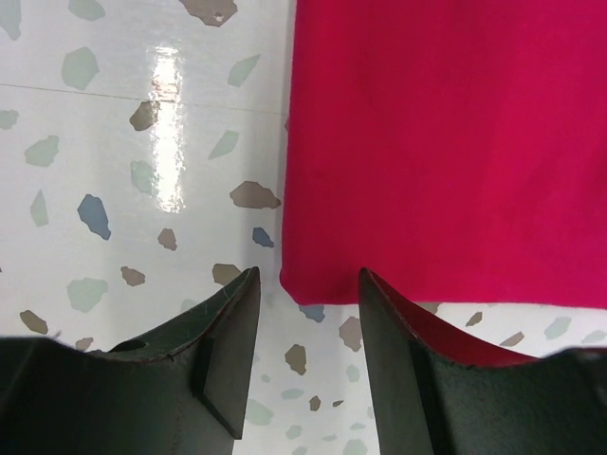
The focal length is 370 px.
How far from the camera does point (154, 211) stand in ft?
0.510

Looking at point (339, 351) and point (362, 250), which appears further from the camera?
point (339, 351)

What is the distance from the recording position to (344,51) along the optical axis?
0.447 ft

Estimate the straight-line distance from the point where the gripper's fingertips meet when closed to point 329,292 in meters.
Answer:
0.024

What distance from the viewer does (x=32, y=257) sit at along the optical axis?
6.17 inches

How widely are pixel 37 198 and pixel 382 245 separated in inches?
5.67

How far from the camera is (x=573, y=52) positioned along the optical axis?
14.5 centimetres

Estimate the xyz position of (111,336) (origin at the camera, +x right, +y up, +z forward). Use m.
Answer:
(-0.094, -0.049, 0.174)

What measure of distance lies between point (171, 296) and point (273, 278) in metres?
0.047

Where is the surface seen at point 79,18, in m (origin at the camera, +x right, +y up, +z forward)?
(-0.081, 0.075, 0.129)

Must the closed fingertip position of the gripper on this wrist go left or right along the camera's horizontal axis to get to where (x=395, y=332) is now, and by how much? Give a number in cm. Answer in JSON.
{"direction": "right", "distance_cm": 2.1}

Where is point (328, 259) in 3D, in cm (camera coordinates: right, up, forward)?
(0.8, -1.1, 16.3)

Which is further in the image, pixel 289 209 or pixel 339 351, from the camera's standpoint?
pixel 339 351

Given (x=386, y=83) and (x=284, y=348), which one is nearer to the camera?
(x=386, y=83)

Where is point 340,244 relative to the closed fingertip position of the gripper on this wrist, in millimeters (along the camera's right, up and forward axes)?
(14, 13, 12)

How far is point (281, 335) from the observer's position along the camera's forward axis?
18.3cm

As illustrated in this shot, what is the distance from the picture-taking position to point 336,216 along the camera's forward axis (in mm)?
157

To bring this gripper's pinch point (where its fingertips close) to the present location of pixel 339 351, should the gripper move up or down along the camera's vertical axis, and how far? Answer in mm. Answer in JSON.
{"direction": "down", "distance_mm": 42}

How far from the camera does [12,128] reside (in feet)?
0.456

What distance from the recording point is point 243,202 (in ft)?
0.519

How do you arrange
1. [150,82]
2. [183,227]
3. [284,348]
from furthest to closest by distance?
[284,348] → [183,227] → [150,82]

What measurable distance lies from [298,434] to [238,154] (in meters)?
0.156

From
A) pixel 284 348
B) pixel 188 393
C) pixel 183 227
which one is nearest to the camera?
pixel 188 393

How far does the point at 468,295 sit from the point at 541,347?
0.065 meters

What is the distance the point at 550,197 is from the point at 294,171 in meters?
0.115

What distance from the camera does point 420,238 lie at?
16.5 cm
